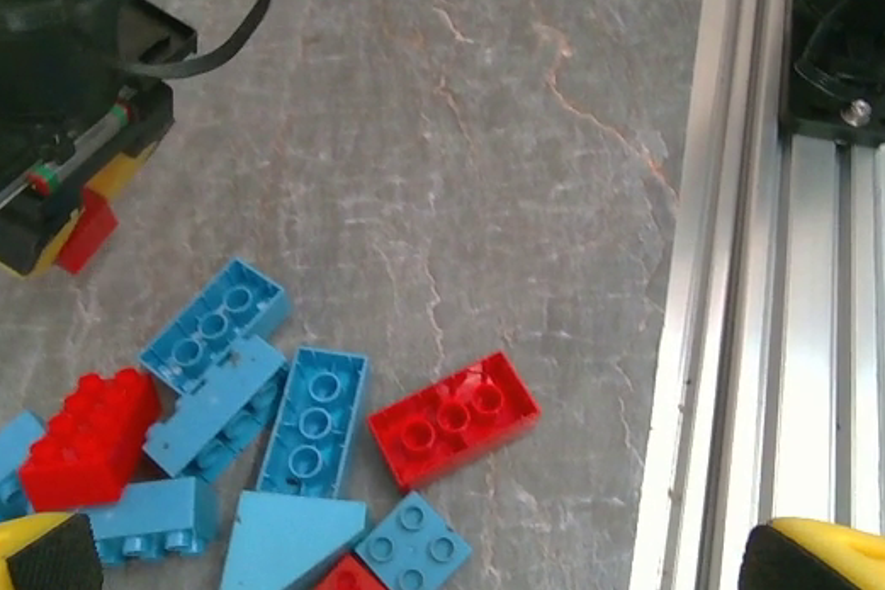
Query: If this photo were flipped upside down, would the glossy red lego at (466,415) appear below the light blue brick at (413,551)?
Result: yes
Query: Turning the photo 90 degrees so its right edge becomes the bottom, would the smooth light blue lego at (308,454) be below or above the gripper?
Result: above
Query: If the robot visits the glossy red lego at (466,415) first and then the smooth light blue lego at (308,454), which way does it travel between them, right or left?
Result: left
Query: Sweeping upward from the bottom border of the picture, would the glossy red lego at (466,415) be reached before the light blue brick at (413,551)?
Result: no
